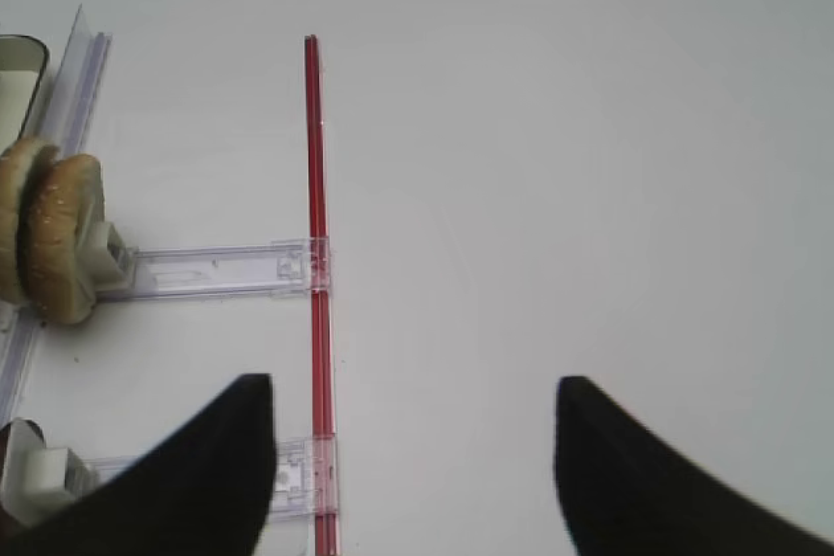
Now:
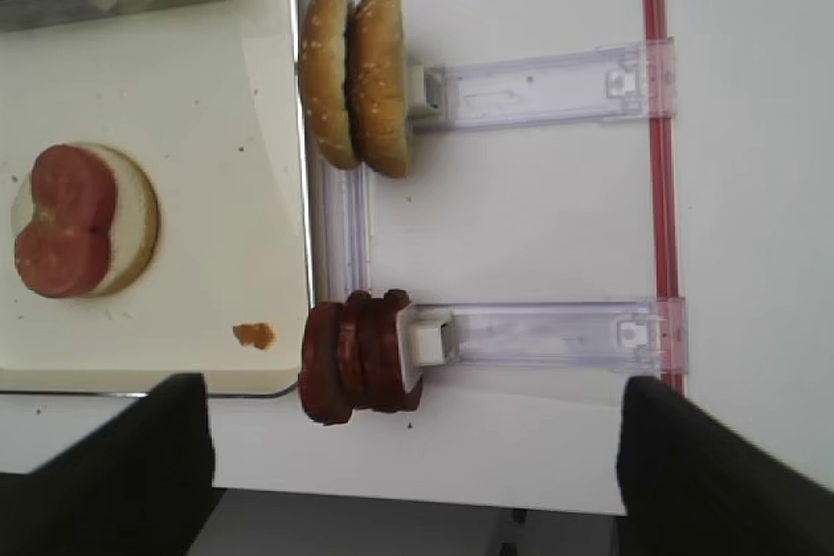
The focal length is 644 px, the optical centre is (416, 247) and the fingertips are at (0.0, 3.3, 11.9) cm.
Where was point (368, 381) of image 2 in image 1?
out of view
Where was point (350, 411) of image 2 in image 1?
out of view
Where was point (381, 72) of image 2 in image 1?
[62, 193]
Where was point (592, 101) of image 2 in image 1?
[265, 279]
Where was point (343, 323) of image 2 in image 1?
out of view
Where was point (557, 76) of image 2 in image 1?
[238, 261]
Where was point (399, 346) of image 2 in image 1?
[4, 467]
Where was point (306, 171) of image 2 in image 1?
out of view
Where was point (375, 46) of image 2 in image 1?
[62, 177]
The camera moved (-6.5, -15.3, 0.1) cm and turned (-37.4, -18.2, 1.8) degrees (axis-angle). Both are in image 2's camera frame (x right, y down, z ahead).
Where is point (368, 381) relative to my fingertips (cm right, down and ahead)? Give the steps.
Same point in image 1: out of view, so can't triangulate
Depth by eye ≈ 30.7 cm
Right of the camera = (x - centre x) · depth / focal length = (368 - 416) · 30.7 / 644 = -2.3 cm
Down from the camera = (y - centre y) · depth / focal length = (381 - 247) · 30.7 / 644 = 6.4 cm
From the fingertips = (right, down, depth) - fingertips = (-2.3, 6.4, 30.7) - (0.0, 3.3, 11.9) = (-2.3, 3.1, 18.8) cm
Between the fingers? no
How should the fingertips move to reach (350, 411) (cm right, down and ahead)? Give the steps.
Same point in image 1: out of view, so can't triangulate
Depth by eye ≈ 32.2 cm
Right of the camera = (x - centre x) · depth / focal length = (350 - 416) · 32.2 / 644 = -3.3 cm
Down from the camera = (y - centre y) · depth / focal length = (411 - 247) · 32.2 / 644 = 8.2 cm
From the fingertips = (right, down, depth) - fingertips = (-3.3, 8.2, 32.2) - (0.0, 3.3, 11.9) = (-3.3, 4.9, 20.3) cm
Between the fingers? no
